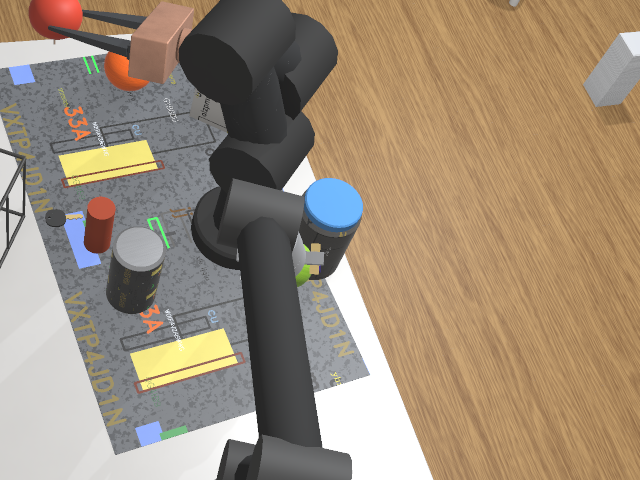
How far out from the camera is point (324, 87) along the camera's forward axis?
2784 mm

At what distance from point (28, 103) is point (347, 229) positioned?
0.523 m

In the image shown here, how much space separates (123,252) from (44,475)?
11.12 inches

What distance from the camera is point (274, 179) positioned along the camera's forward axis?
1220mm

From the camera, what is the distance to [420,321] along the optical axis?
244.6 centimetres

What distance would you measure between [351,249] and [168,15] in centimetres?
129.8

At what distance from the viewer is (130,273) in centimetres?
123.2

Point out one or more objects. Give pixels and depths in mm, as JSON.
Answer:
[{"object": "key", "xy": [59, 217], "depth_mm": 1371}, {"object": "cylinder", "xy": [99, 225], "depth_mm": 1301}]

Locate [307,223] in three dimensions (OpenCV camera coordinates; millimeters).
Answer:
(-17, -22, 1325)

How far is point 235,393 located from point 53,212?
36.0 cm

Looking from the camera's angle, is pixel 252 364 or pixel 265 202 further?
pixel 265 202

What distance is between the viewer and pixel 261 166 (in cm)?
121.1

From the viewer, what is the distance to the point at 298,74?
3.997 ft

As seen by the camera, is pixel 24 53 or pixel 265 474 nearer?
pixel 265 474

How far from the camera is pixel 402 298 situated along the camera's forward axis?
246.9 cm

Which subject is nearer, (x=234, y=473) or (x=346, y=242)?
(x=234, y=473)

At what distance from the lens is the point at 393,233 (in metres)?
2.570

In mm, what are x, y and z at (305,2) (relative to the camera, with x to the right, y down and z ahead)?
(-43, -707, 2948)
